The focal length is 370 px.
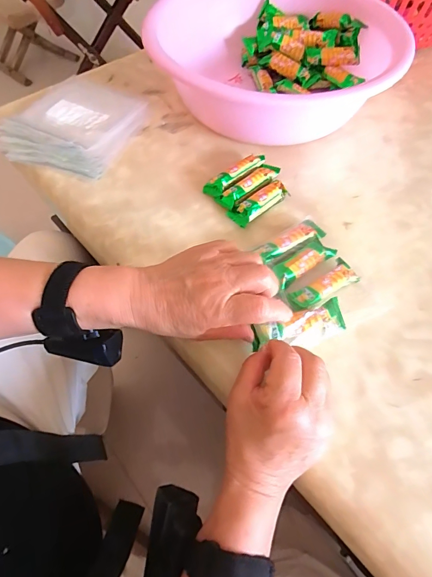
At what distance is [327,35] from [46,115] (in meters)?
0.43

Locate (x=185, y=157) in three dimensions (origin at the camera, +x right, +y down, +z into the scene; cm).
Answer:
(-4.1, -17.7, 48.9)

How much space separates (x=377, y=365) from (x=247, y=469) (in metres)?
0.16

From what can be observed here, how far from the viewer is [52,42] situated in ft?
4.56

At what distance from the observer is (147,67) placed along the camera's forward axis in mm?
584

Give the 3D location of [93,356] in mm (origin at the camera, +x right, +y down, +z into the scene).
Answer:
(-115, 63, 347)

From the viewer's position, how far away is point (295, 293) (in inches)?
14.50

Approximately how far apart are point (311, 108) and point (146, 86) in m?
0.29

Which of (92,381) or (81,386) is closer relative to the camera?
(81,386)

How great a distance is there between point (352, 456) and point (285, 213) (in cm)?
27.0

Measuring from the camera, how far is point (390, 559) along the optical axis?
284 millimetres

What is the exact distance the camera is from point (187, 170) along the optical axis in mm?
476

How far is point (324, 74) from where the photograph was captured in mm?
549

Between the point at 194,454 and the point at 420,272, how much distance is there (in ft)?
1.95

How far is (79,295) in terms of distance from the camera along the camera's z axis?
299 mm

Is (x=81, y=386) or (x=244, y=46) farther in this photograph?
(x=244, y=46)

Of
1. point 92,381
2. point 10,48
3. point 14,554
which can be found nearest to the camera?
point 14,554

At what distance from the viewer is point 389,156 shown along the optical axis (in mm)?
506

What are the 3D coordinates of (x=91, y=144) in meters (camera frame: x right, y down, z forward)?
(-0.163, -0.189, 0.476)

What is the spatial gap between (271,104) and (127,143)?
0.20 m

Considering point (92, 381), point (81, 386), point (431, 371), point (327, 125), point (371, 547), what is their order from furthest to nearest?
1. point (92, 381)
2. point (81, 386)
3. point (327, 125)
4. point (431, 371)
5. point (371, 547)

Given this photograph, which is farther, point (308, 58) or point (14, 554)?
point (308, 58)

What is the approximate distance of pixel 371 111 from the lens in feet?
1.80
